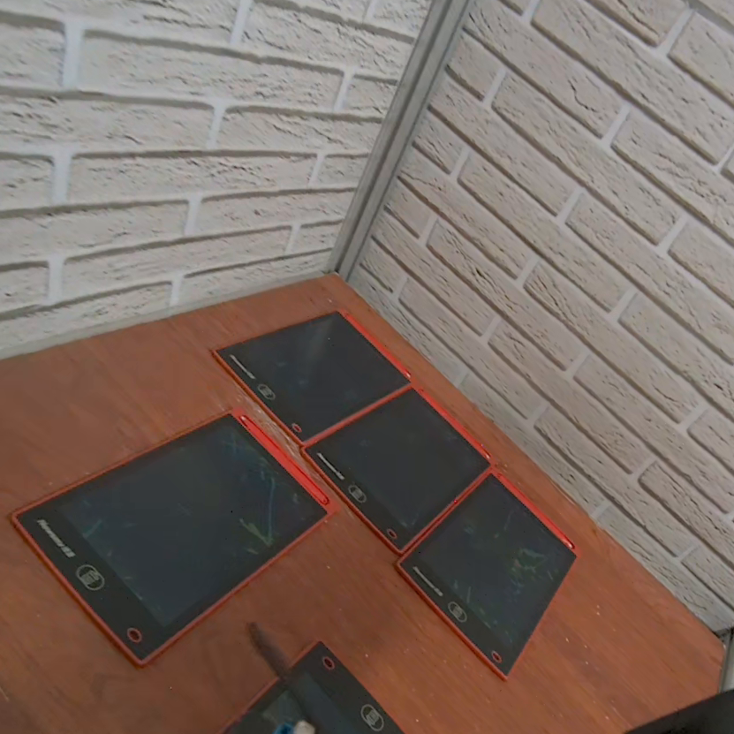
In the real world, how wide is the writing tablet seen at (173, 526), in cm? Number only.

13.8

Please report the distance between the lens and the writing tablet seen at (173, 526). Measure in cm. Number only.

48.2

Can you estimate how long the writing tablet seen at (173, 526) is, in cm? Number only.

21.0

